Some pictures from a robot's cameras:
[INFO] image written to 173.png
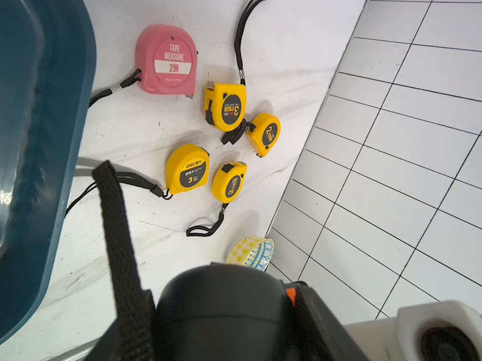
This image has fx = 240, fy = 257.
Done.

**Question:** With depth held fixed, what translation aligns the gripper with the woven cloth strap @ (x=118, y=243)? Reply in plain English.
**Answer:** Needs 28 millimeters left and 36 millimeters up to point at the woven cloth strap @ (x=118, y=243).

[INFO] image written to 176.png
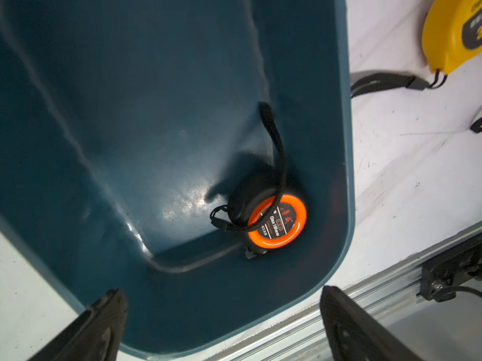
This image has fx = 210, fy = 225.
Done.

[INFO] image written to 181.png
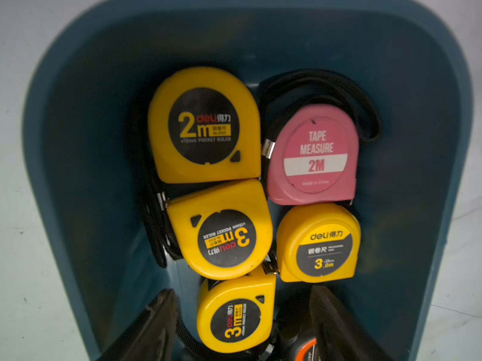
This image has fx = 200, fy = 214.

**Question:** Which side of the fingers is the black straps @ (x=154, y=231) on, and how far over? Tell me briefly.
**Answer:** Something like 47 millimeters left.

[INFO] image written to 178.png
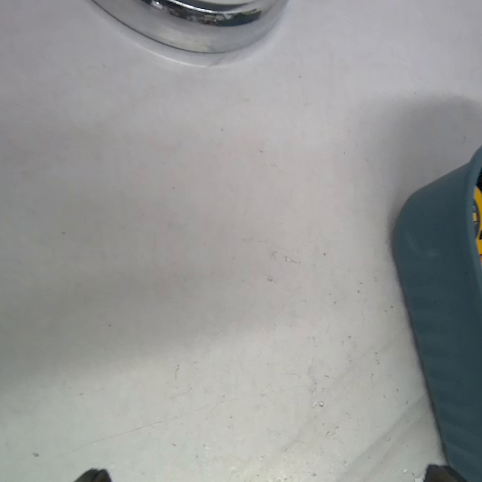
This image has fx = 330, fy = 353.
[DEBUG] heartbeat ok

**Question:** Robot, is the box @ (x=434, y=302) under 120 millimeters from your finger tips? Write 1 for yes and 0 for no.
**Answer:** 0

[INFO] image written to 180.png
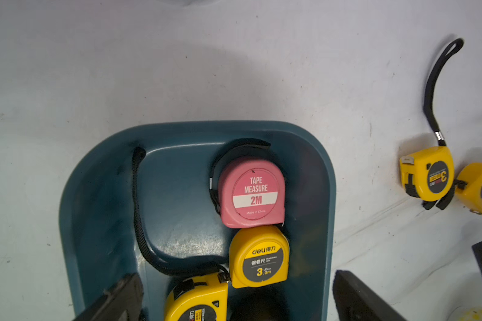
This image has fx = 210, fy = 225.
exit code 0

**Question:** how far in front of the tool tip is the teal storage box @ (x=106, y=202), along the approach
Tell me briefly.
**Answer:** The teal storage box @ (x=106, y=202): 48 millimeters.

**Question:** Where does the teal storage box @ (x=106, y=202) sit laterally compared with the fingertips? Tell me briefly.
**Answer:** Probably 81 millimeters left.

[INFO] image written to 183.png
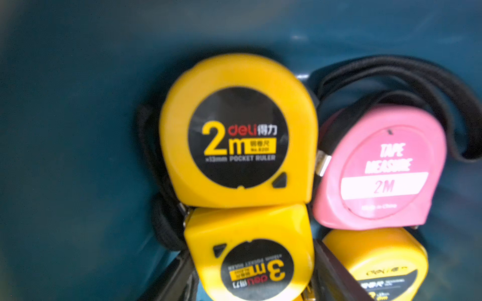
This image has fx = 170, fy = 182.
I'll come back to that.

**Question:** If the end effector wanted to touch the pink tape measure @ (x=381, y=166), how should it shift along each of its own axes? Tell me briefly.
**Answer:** Move 63 millimeters right, 46 millimeters up and 6 millimeters forward.

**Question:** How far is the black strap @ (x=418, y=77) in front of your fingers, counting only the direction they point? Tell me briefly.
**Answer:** Estimated 17 millimeters.

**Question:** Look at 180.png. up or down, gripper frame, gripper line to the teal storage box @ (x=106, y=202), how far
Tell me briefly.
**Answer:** 5 millimeters up in the tool frame.

